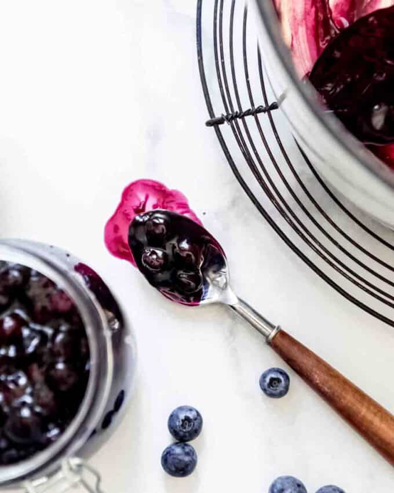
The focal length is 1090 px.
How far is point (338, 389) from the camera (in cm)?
46.5
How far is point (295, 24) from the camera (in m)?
0.456
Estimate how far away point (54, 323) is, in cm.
42.1
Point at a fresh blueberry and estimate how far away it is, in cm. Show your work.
Location: (179, 459)
Edge pixels: (162, 466), (195, 453)
Apparent span = √((195 - 162)² + (466 - 453)²) = 35 px
True span ≈ 1.5 cm
Distance = focal length · true span / apparent span = 1090 · 1.5 / 35 = 46.7 cm
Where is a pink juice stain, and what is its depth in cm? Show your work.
Location: (140, 205)
Edge pixels: (104, 240), (174, 189)
Apparent span = √((174 - 104)² + (240 - 189)²) = 87 px
True span ≈ 3.9 cm
Distance = focal length · true span / apparent span = 1090 · 3.9 / 87 = 48.9 cm
